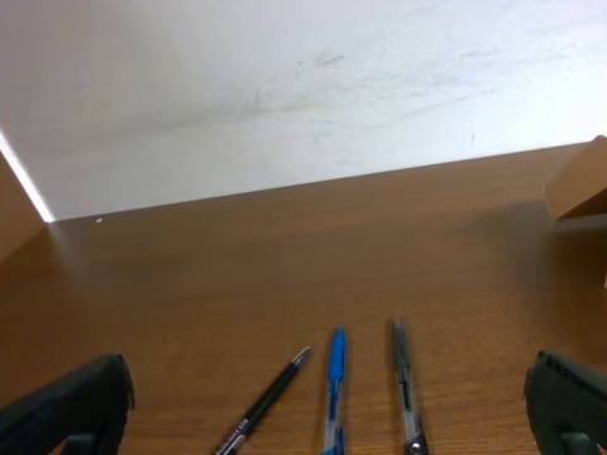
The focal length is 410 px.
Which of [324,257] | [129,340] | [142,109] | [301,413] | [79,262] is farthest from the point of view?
[142,109]

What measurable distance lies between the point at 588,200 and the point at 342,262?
0.759ft

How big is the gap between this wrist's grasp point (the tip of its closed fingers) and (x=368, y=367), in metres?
0.222

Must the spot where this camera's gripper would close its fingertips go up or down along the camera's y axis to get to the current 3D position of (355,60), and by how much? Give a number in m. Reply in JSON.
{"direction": "up", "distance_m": 0.256}

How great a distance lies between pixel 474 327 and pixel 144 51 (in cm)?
53.5

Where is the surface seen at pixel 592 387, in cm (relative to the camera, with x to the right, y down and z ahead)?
(5.2, 2.9, 6.9)

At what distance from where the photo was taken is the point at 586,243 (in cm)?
36.4

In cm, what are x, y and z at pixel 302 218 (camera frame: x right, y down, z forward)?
(0.0, -1.2, 53.7)

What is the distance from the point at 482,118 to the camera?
1.827 ft

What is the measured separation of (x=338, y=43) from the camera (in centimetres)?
53.2

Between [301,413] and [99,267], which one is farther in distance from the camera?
[99,267]

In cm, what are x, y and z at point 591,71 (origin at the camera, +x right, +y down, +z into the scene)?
(37.9, -20.6, 50.8)

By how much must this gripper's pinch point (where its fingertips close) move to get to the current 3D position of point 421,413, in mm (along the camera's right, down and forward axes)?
(70, 86, 164)

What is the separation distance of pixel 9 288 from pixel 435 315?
1.727ft

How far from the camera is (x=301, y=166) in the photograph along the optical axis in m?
0.626

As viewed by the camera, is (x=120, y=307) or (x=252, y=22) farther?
(x=252, y=22)

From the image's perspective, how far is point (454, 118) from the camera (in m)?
0.562

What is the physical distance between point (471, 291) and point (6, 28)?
66.8 cm

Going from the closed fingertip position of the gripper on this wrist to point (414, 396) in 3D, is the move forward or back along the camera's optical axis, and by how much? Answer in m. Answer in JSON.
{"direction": "forward", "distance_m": 0.175}

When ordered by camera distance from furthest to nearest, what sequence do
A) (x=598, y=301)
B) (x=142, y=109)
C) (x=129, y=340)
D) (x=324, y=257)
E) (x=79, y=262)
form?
(x=142, y=109) → (x=79, y=262) → (x=324, y=257) → (x=129, y=340) → (x=598, y=301)

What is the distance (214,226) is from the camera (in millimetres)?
572

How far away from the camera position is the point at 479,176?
529 mm

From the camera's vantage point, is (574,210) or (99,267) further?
(99,267)

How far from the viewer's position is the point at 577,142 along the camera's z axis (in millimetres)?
556

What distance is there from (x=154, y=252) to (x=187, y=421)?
0.287 meters

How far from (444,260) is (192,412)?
10.05 inches

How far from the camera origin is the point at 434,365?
0.289 meters
